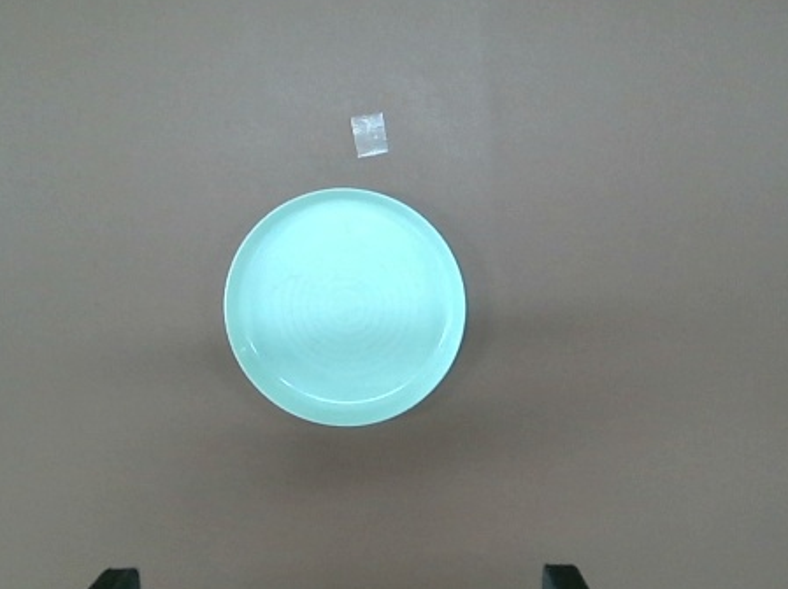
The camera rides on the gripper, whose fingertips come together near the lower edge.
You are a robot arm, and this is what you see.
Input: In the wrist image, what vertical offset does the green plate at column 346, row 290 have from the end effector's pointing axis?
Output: 5.7cm up
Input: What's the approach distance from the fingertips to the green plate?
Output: 37.5cm
